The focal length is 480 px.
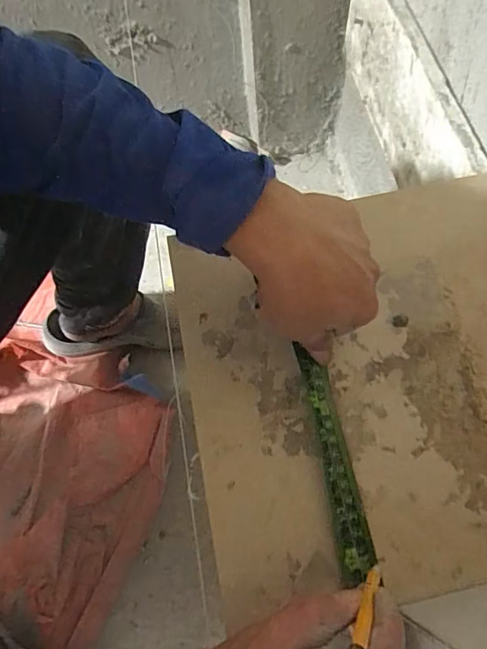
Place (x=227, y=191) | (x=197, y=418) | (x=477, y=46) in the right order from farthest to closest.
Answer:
1. (x=477, y=46)
2. (x=197, y=418)
3. (x=227, y=191)

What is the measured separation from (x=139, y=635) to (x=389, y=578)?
0.472 metres

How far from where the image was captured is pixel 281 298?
26.8 centimetres

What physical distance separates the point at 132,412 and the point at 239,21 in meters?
0.616

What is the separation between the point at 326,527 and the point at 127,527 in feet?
1.533

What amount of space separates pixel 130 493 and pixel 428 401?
1.681ft

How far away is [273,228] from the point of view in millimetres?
241

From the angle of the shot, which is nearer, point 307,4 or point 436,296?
point 436,296

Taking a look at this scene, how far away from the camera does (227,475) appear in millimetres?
328

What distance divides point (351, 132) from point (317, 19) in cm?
22.2

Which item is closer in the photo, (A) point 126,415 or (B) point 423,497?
(B) point 423,497

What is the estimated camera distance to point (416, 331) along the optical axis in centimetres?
35.5

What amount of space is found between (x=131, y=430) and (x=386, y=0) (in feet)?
2.195

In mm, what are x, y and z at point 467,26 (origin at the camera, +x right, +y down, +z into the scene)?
(211, -281, 425)

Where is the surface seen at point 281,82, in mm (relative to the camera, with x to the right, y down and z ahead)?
(67, -406, 783)

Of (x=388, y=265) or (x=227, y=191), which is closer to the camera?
(x=227, y=191)

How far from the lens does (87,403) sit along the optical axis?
2.479 ft

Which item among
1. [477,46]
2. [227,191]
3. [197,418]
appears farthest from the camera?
[477,46]

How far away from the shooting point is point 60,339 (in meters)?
0.754

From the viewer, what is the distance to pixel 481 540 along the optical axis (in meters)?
0.298

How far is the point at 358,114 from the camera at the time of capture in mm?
822

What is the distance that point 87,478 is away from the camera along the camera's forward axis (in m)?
0.724

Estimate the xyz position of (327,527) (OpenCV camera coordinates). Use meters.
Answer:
(0.055, 0.129, 0.308)
